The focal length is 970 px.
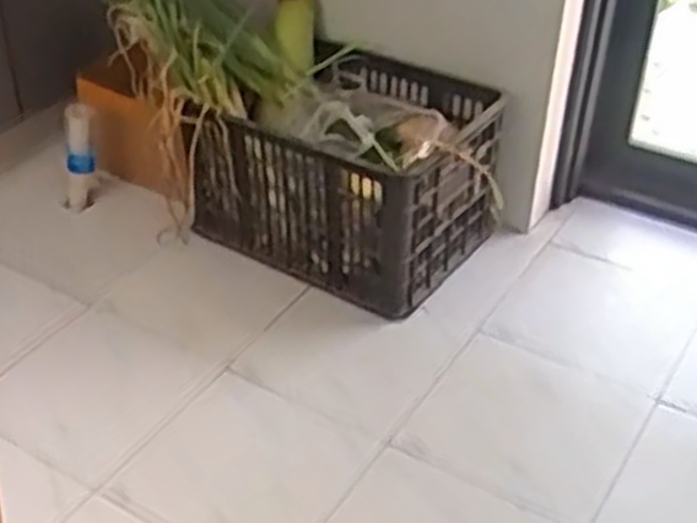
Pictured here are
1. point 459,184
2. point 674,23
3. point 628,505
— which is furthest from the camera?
point 674,23

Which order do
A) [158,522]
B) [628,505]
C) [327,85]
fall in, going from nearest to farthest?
[158,522] < [628,505] < [327,85]

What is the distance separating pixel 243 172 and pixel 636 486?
797mm

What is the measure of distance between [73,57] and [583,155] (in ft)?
3.25

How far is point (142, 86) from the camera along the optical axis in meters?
1.61

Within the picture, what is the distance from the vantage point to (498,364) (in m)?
1.57

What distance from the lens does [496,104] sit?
5.297ft

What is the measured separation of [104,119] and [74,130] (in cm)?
11.9

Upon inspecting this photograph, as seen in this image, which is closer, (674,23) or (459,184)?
(459,184)

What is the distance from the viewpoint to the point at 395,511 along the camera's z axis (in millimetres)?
1296

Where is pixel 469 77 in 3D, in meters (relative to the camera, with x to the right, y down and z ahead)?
(0.201, -0.306, 1.628)

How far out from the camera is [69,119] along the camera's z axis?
5.773 feet

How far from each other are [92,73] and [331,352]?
76.7cm

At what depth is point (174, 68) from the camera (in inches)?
62.51

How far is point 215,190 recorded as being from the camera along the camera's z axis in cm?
169.6

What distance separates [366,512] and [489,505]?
0.17 metres

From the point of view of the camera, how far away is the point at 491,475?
4.543ft

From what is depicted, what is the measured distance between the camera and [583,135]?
1731 millimetres

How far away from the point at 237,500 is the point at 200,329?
0.41 metres

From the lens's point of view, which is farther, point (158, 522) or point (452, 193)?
point (452, 193)

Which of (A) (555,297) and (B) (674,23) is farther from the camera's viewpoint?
(B) (674,23)

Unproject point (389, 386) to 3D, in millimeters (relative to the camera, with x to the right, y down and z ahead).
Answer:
(61, 186, 1452)

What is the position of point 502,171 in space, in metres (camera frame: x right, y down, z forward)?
(0.260, -0.153, 1.661)
